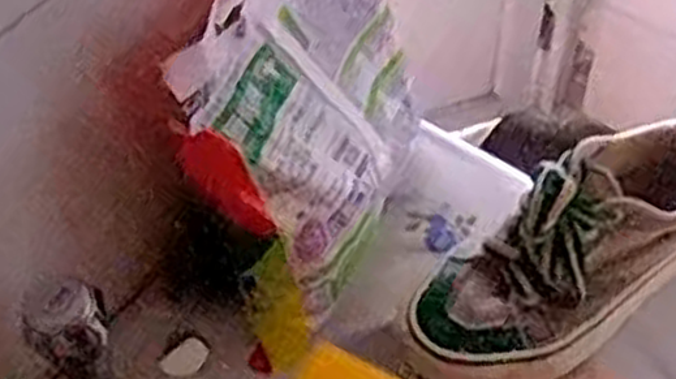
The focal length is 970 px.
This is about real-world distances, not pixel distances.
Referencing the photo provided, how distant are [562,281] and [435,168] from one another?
0.144m

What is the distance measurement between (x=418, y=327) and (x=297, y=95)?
0.506 feet

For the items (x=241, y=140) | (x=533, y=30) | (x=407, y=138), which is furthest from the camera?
(x=533, y=30)

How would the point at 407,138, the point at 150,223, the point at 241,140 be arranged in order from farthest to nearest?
the point at 407,138 > the point at 150,223 > the point at 241,140

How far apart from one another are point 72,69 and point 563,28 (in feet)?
3.656

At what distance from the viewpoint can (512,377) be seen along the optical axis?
22.24 inches

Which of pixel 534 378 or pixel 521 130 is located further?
pixel 521 130

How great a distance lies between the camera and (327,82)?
57.6 centimetres

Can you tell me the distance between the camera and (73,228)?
0.549 meters

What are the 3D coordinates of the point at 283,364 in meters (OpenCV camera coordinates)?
(-0.033, 0.106, 0.593)

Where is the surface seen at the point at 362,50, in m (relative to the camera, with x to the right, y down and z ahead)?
(0.016, -0.089, 0.621)

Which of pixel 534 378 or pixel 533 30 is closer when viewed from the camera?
pixel 534 378

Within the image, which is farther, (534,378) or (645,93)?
(645,93)

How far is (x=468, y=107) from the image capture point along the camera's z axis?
1619mm

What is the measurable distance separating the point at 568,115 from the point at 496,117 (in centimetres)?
11.6

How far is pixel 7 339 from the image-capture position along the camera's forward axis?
537 mm

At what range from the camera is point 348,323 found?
62.4 cm

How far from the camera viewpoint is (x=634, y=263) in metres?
0.580

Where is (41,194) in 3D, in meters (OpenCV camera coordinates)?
(-0.165, 0.003, 0.536)

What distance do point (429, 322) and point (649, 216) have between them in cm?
14.4

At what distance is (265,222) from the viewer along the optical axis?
1.736ft

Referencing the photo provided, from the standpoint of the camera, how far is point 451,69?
156.0cm

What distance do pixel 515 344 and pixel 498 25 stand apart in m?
1.000
